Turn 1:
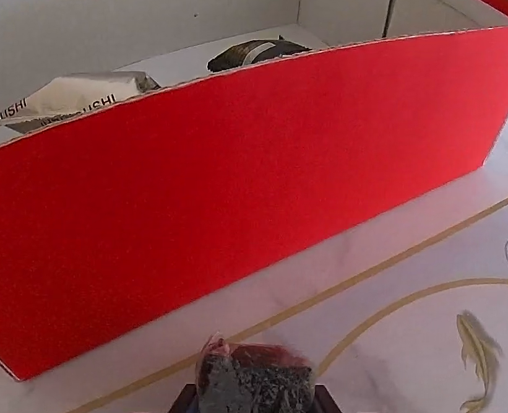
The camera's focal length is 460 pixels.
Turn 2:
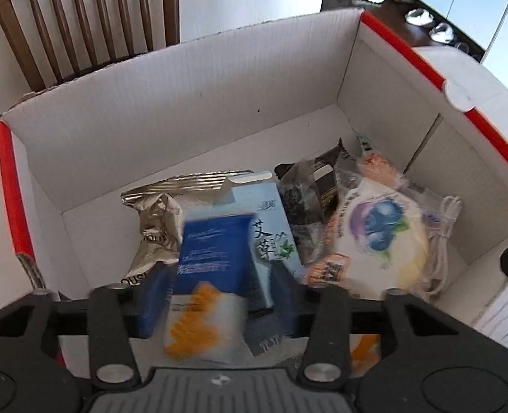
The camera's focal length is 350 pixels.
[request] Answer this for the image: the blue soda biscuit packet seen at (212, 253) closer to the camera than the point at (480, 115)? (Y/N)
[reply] Y
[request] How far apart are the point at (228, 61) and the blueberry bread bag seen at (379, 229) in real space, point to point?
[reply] 5.7 inches
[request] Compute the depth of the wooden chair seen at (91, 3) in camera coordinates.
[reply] 27.6 inches
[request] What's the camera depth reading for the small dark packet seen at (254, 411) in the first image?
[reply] 4.9 inches
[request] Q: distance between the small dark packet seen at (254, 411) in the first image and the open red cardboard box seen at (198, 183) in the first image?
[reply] 2.8 inches
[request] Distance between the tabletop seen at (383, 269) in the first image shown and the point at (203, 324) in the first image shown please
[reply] 3.4 inches
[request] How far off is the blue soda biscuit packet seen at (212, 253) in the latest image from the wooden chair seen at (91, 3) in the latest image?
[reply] 33.3 inches
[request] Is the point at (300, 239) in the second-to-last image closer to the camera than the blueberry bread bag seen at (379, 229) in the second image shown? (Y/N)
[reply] N
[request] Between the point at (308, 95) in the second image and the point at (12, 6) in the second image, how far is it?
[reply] 28.1 inches
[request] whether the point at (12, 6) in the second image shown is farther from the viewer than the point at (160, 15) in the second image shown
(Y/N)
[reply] N
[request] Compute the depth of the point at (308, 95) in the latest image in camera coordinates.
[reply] 11.9 inches
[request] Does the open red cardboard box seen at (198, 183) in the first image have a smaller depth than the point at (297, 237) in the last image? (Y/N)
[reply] Y
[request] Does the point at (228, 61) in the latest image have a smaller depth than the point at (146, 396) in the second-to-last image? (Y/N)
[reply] N
